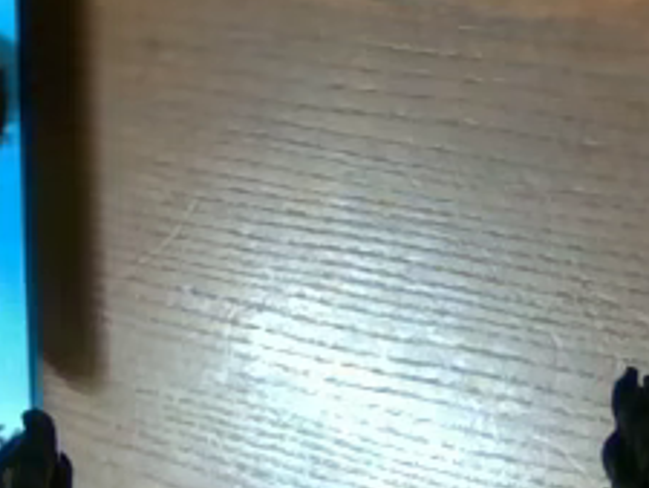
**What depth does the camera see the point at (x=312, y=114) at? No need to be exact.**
approx. 23 centimetres

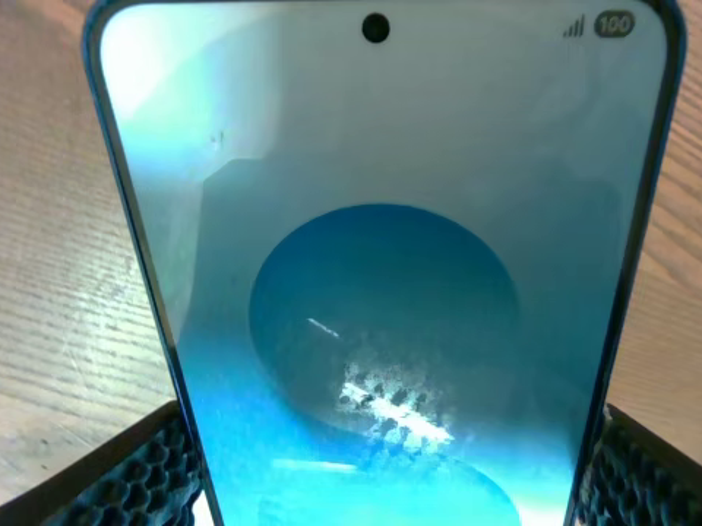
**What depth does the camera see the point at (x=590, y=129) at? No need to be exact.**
approx. 6 centimetres

